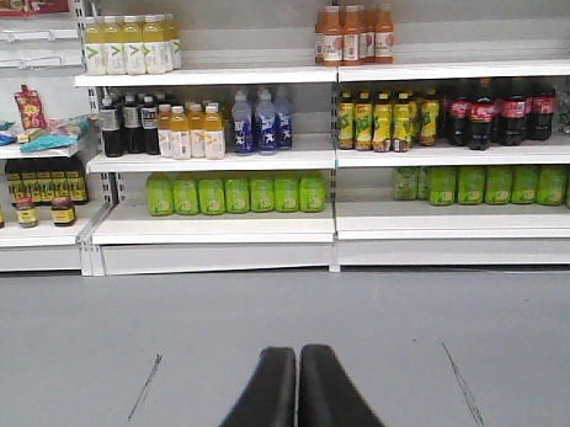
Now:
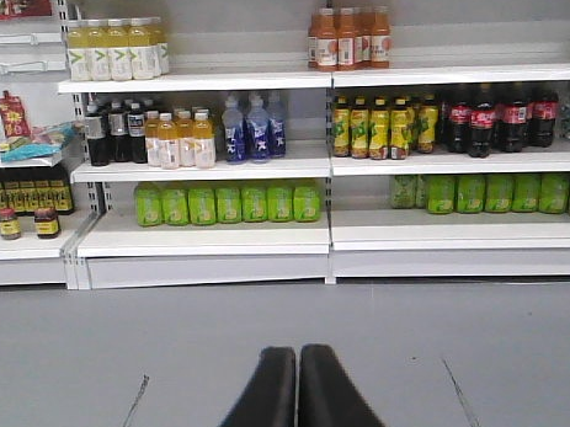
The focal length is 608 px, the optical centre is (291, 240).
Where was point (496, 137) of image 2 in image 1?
[496, 130]
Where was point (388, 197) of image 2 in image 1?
[391, 189]
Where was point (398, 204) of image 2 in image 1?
[400, 196]
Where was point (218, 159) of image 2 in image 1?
[227, 150]
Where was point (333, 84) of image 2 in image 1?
[338, 78]
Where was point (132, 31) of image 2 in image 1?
[146, 27]
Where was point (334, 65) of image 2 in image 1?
[339, 61]
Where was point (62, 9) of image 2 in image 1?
[78, 6]
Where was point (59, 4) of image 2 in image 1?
[76, 1]
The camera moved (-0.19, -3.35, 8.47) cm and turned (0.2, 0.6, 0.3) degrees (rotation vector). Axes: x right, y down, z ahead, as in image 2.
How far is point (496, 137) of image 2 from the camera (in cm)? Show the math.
Same point in image 1: (496, 130)
Lens distortion: small
Without the rotation = (496, 130) rotated by (-0.2, -0.6, -0.3) degrees = (488, 132)
Shift in x = 488 - 496 = -8 px, too small to triangulate
Depth by eye ≈ 202.3 cm
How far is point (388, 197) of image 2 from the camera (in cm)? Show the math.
Same point in image 1: (391, 189)
Lens distortion: small
Without the rotation = (391, 189) rotated by (-0.2, -0.6, -0.3) degrees = (384, 191)
Shift in y = 191 - 197 = -6 px, too small to triangulate
Depth by eye ≈ 229.6 cm
